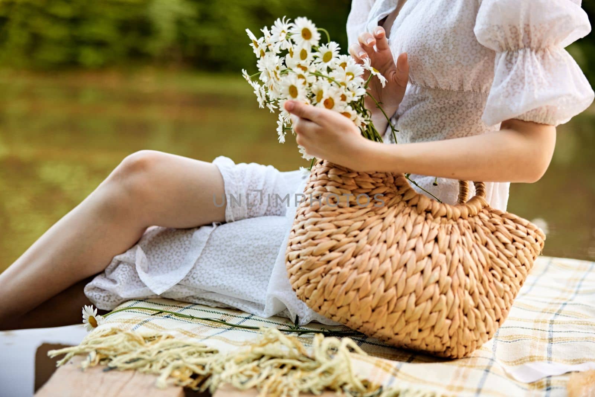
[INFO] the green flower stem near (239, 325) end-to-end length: 0.43 m
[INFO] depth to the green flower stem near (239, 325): 1.46 m
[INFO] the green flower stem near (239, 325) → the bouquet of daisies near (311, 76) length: 0.46 m
